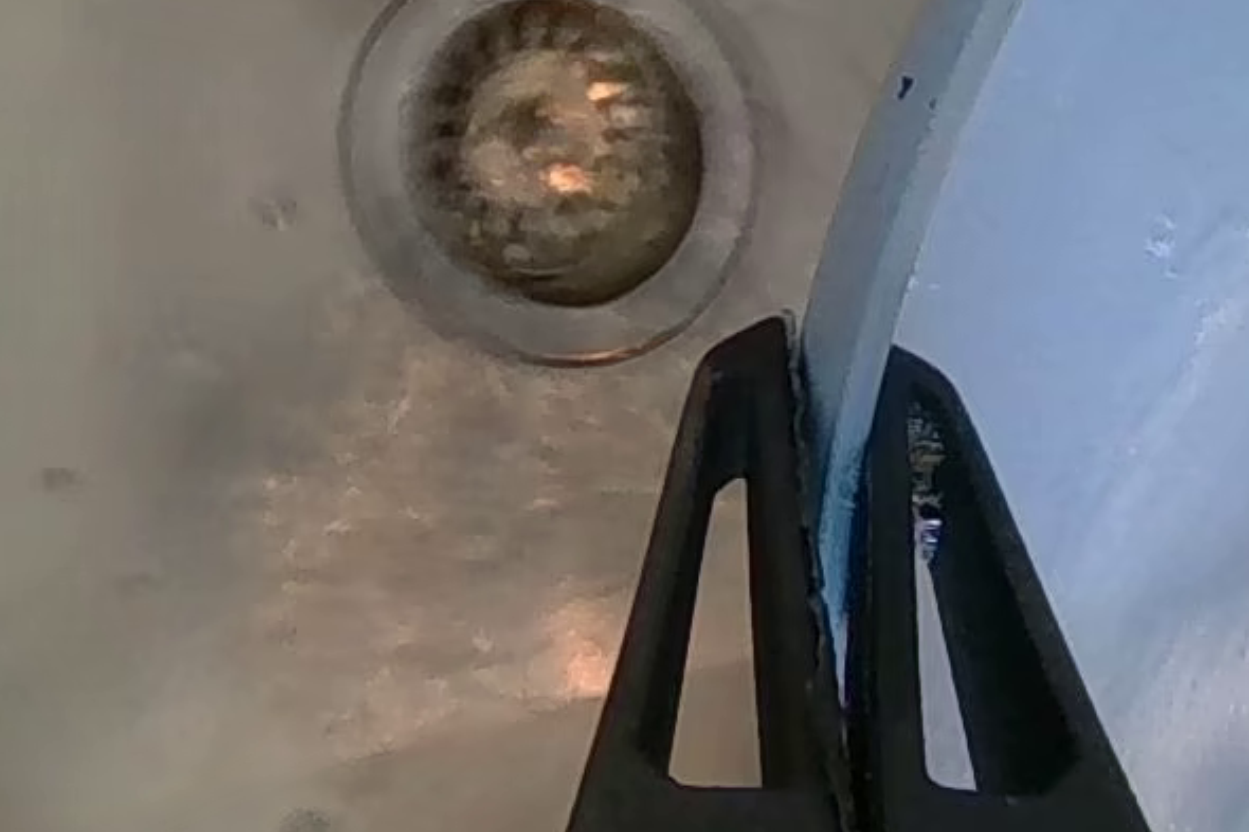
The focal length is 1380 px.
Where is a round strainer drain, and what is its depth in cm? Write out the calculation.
Position in the image: (542, 117)
Edges: (344, 150), (750, 150)
Apparent span = 750 − 344 = 406 px
Physical span ≈ 10.7 cm
Depth = focal length × physical span ÷ apparent span = 1380 × 10.7 ÷ 406 = 36.4 cm
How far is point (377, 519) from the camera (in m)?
0.35
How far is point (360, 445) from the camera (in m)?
0.34
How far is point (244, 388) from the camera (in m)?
0.33
